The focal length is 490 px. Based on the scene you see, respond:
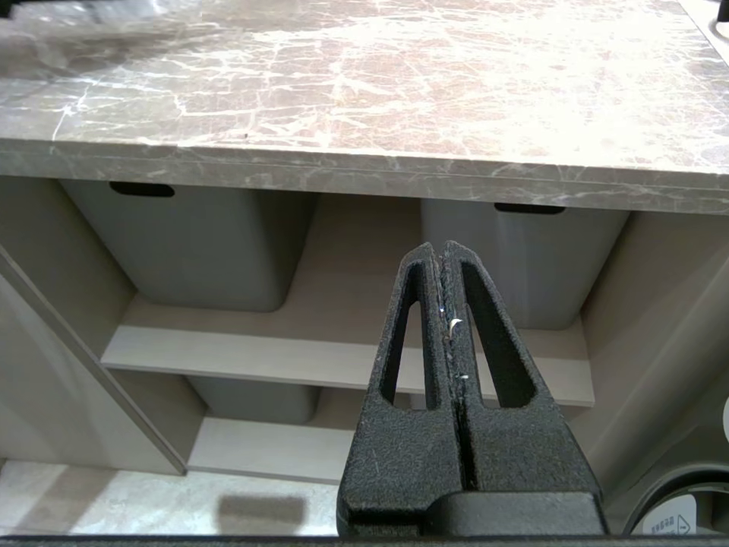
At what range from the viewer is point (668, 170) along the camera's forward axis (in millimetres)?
308

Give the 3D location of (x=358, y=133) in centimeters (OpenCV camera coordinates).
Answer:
(-0.4, -9.9, 34.8)

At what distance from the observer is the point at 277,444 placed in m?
1.019

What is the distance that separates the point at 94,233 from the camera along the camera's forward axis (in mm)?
679

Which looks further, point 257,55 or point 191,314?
point 191,314

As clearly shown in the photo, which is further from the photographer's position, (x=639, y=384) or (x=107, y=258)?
(x=107, y=258)

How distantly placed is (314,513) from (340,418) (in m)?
0.188

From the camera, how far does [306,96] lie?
386 mm

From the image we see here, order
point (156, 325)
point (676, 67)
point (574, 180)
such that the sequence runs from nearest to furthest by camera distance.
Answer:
point (574, 180), point (676, 67), point (156, 325)

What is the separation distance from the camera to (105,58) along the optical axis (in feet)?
1.463

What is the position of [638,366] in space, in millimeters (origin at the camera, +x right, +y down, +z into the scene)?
(299, 102, 515)

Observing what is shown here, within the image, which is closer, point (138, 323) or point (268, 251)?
point (268, 251)

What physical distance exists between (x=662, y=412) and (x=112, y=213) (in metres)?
0.676

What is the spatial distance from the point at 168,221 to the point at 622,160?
1.646ft

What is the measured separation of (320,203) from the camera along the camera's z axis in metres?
0.910

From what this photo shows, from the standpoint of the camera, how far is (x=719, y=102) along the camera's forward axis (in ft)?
1.175

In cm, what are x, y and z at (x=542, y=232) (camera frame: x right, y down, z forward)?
(20.1, -4.6, 54.1)

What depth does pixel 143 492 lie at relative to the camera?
1000 mm

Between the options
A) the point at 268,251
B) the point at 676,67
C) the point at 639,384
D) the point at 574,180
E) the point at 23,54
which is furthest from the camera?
the point at 268,251

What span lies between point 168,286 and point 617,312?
60.5 cm

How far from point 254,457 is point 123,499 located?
26.4 cm

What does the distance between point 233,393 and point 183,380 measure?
9.6 cm

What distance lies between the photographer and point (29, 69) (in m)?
0.437
